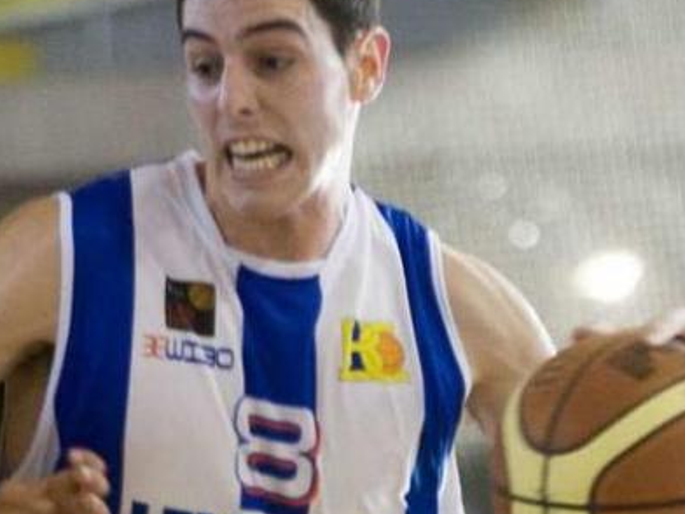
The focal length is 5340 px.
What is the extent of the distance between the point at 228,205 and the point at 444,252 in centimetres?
41

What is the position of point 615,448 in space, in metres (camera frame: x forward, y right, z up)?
(6.32, 0.32, -0.23)

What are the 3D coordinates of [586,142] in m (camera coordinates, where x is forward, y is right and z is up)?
(17.79, 0.81, 0.38)

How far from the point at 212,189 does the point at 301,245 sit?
0.44 feet

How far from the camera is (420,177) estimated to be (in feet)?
57.5

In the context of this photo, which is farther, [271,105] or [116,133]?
[116,133]

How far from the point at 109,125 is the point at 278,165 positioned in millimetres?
11177

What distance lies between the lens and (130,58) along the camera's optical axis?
60.4ft

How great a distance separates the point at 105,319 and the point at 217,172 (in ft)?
0.75

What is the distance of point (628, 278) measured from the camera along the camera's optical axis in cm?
1743

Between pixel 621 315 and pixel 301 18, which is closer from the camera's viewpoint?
pixel 301 18

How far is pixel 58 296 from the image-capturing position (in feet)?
21.6

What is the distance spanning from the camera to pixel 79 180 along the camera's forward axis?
1751 centimetres

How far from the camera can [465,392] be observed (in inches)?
270

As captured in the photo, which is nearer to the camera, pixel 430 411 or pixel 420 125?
pixel 430 411

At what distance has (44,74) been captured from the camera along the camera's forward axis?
731 inches

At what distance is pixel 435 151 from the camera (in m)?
17.5

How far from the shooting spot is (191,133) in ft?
56.7

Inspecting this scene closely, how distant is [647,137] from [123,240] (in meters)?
11.0

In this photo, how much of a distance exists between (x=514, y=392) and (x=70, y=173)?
11.1 metres

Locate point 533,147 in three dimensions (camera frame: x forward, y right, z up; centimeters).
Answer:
(1784, 64, 36)
